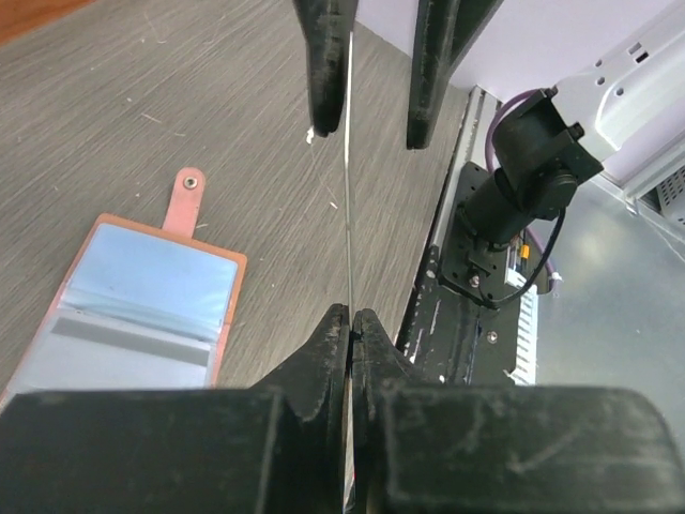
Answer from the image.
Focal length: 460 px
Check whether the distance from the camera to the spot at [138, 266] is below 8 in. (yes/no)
No
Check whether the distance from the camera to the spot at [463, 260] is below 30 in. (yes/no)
Yes
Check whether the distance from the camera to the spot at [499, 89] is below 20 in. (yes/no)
No
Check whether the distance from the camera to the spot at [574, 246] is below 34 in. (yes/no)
Yes
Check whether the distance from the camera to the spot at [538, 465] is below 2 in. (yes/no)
Yes
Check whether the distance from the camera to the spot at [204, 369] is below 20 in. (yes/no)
Yes
